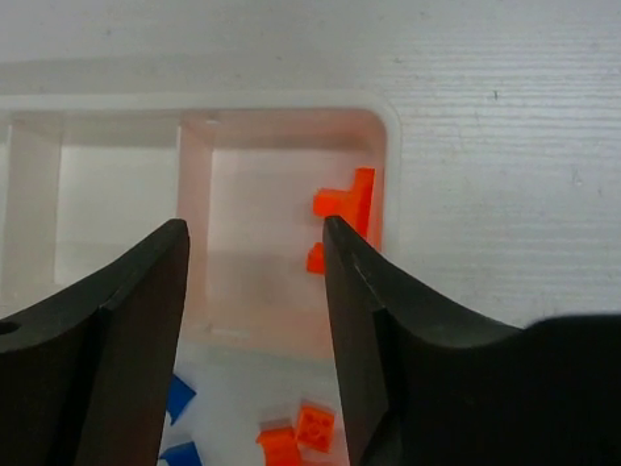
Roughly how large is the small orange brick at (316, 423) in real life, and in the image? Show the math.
True size ≈ 1.7 cm
Edge pixels: (311, 446), (320, 409)
Apparent size = √((320 − 311)² + (446 − 409)²) = 38 px
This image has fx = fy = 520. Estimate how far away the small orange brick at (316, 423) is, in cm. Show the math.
Distance = focal length × true size / apparent size = 520 × 1.7 / 38 = 23.3 cm
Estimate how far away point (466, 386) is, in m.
0.047
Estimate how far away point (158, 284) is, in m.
0.112
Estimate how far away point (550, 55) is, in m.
0.220
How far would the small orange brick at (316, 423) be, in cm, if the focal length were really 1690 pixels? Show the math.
Distance = focal length × true size / apparent size = 1690 × 1.7 / 38 = 75.6 cm
